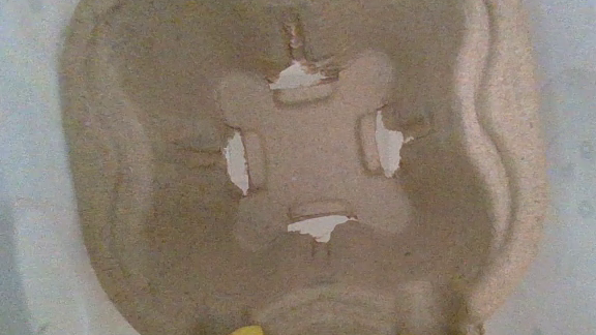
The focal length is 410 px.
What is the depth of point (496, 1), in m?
0.088
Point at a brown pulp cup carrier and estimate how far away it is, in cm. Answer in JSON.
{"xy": [311, 135], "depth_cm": 12.7}
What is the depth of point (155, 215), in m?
0.097
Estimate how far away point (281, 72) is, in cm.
12.5
